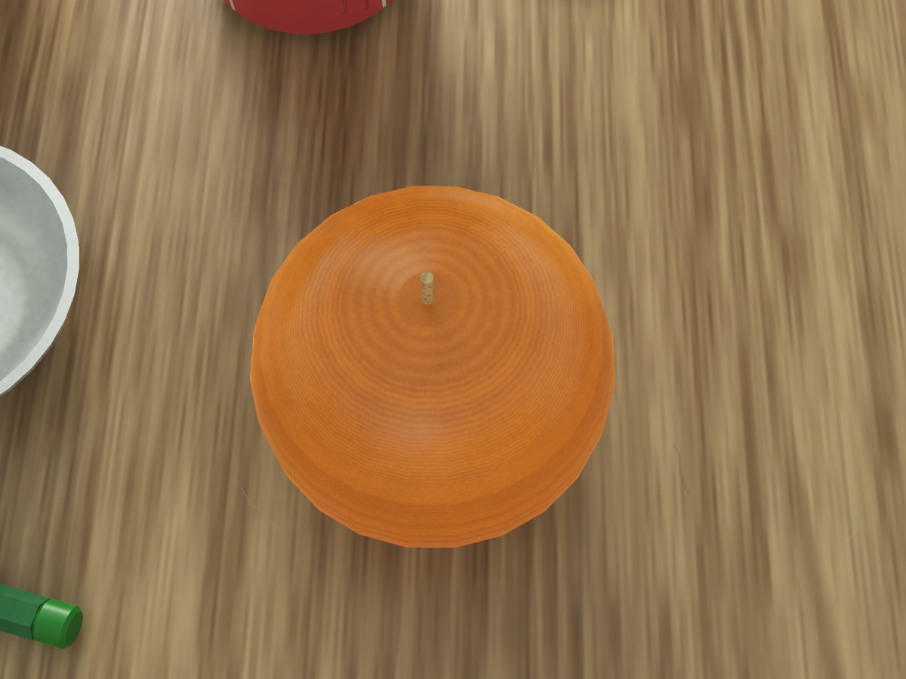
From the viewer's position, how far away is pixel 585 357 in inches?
9.35

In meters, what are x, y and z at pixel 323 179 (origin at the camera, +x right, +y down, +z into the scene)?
(-0.038, -0.047, 0.327)

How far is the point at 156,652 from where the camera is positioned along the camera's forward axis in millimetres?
278

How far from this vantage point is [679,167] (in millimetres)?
327

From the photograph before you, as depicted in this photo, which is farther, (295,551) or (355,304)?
(295,551)

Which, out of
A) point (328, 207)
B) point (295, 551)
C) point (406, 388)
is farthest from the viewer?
point (328, 207)

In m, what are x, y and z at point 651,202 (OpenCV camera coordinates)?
(0.057, -0.039, 0.323)

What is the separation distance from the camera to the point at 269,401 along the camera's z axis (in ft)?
0.79

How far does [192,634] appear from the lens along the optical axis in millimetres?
279

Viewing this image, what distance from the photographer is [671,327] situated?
12.15 inches

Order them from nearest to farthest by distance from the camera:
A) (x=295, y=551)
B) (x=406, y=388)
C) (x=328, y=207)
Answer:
(x=406, y=388), (x=295, y=551), (x=328, y=207)

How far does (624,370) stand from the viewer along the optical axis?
0.997 feet

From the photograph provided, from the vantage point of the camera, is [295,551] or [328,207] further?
[328,207]

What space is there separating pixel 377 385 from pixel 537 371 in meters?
0.03

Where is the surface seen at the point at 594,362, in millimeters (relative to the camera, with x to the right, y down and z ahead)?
(30, 5, 241)

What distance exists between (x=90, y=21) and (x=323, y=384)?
0.597 feet

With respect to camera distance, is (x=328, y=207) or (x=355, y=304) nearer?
(x=355, y=304)

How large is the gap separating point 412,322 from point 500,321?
0.02 meters

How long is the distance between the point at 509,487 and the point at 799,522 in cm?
9.6

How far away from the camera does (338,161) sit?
329mm

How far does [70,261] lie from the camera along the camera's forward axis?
0.29 metres

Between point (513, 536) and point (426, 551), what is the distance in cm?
2.2

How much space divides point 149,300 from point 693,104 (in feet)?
0.55
